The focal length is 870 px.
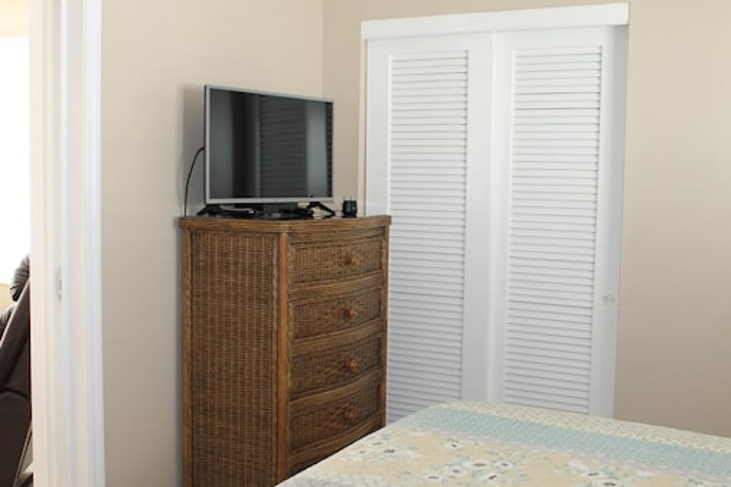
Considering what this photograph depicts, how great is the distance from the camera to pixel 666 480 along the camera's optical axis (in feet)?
6.09

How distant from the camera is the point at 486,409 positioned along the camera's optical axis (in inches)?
94.4

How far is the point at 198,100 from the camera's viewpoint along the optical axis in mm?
3340

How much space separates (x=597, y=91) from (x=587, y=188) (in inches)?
15.9

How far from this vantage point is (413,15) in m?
3.94

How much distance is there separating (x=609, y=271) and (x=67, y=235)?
2.17 metres

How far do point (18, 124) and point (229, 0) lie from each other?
7.43 feet

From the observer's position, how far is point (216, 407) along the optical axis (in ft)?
10.6

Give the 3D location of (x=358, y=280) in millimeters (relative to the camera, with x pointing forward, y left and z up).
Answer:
(3413, 29, -144)

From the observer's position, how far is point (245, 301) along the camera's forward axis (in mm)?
3128

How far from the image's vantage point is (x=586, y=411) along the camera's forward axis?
375cm

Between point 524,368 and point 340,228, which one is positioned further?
point 524,368

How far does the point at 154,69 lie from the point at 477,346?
1.84m

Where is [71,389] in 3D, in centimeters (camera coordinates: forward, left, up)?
(292, 99, -49)

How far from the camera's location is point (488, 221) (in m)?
3.86

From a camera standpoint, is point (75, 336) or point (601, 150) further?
point (601, 150)

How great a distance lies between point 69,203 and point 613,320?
2.23m

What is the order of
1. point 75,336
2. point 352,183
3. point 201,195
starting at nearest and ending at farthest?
point 75,336
point 201,195
point 352,183

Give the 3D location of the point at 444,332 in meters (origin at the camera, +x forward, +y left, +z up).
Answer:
(4.00, -0.36, -0.41)

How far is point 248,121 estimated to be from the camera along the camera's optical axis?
332 centimetres

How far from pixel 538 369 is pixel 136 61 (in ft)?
6.94

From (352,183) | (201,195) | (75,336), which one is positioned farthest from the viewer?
(352,183)

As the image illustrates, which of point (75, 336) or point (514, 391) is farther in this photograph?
point (514, 391)
